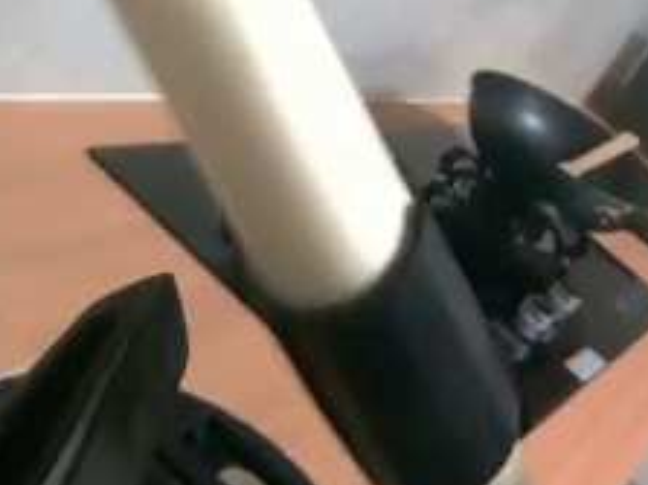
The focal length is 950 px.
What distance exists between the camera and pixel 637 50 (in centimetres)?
181.1

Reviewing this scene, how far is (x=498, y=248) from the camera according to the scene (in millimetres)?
1057

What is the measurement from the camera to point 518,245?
41.36 inches

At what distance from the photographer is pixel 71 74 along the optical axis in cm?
90.5

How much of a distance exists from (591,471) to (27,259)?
1.711ft

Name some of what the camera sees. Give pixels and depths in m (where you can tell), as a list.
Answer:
- black hob (547, 288): 1.044 m
- dark collar (416, 364)

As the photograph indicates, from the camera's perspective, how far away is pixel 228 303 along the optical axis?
0.750 metres

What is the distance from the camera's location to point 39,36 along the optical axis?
2.783ft

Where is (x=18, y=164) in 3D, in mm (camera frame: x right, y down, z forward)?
(-229, -58, 783)

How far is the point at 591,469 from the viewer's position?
0.856 m

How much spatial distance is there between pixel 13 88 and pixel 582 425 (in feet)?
1.977

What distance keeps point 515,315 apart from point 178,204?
36.5 cm

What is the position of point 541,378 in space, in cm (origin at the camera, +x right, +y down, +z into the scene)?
(22.3, 13.8, 92.8)

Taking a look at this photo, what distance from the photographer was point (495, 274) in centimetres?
102.8
